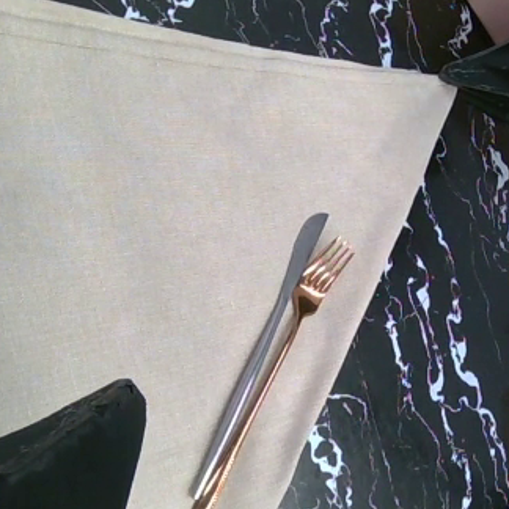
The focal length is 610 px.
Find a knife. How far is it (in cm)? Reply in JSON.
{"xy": [311, 228], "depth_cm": 43.3}
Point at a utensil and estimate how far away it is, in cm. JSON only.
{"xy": [325, 267], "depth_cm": 43.3}
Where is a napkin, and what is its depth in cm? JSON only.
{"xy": [74, 192], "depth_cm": 32.8}
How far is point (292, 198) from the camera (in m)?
0.426
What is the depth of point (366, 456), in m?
0.447
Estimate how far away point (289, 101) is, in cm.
43.5
